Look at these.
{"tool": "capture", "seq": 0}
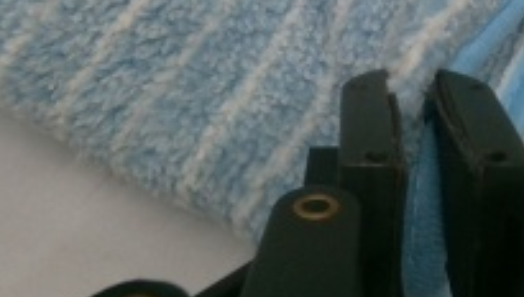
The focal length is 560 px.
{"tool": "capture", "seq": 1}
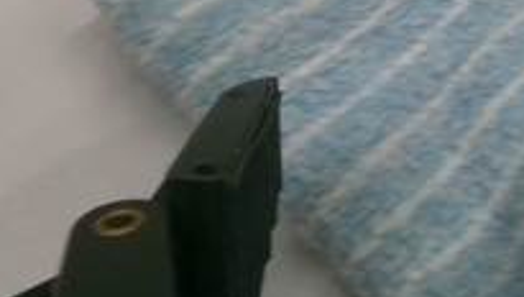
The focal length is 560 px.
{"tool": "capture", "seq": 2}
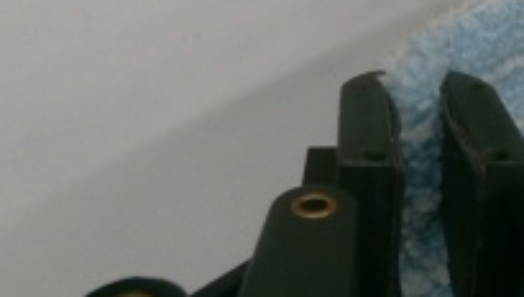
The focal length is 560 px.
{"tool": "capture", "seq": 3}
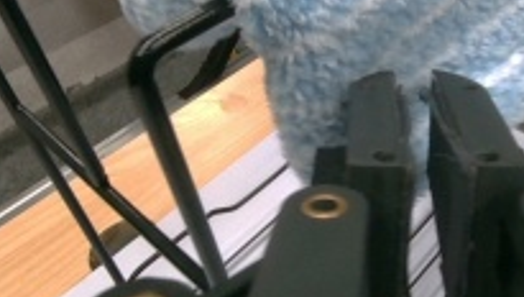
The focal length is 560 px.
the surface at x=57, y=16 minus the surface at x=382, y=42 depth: 1622 mm.
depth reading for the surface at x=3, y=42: 1667 mm.
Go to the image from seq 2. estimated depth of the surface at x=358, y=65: 258 mm.
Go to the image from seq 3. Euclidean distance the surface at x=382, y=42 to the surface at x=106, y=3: 1775 mm.
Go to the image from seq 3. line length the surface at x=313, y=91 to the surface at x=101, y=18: 1703 mm.
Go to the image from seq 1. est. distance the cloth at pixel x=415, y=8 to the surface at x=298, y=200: 65 mm.
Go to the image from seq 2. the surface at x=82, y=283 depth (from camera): 196 mm.
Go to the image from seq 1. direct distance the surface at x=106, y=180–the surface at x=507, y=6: 121 mm.
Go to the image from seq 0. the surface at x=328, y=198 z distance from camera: 69 mm.
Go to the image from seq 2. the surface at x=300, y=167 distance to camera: 223 mm.
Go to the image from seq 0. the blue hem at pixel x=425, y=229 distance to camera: 94 mm.
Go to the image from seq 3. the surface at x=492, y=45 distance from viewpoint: 125 mm.
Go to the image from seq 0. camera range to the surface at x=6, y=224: 131 mm.
